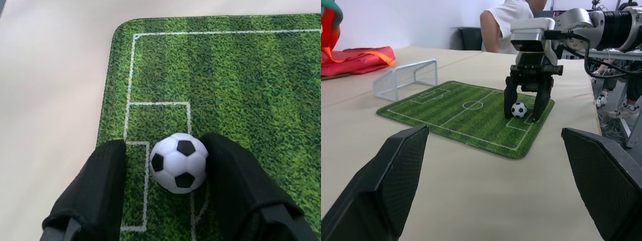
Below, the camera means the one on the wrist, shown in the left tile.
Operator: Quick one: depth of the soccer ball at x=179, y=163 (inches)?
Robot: 3.2
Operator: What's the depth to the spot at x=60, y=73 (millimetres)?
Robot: 134
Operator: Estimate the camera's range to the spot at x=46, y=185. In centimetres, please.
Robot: 10.4
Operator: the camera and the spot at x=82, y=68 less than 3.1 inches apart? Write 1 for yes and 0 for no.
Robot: 0
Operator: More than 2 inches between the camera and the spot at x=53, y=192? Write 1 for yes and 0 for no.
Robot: 1
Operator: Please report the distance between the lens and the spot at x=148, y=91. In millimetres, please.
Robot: 122
